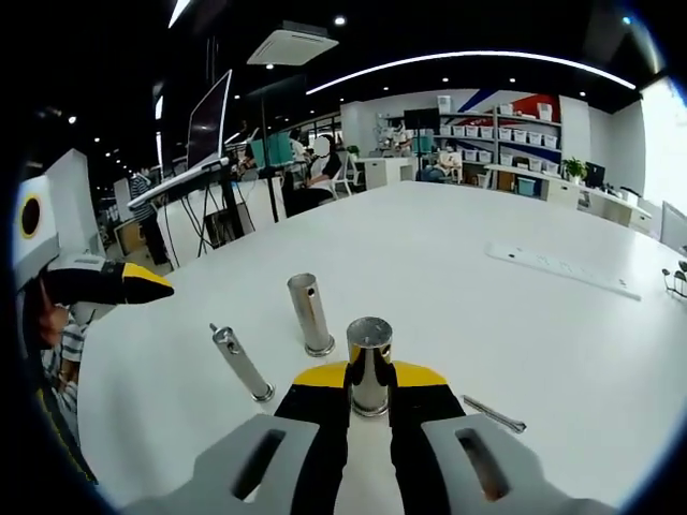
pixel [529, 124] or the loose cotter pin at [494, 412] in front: loose cotter pin at [494, 412]
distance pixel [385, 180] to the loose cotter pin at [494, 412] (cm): 340
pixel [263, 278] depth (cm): 28
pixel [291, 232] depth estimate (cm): 44
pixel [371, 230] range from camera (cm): 41
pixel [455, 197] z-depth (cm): 62
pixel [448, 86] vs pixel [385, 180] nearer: pixel [385, 180]
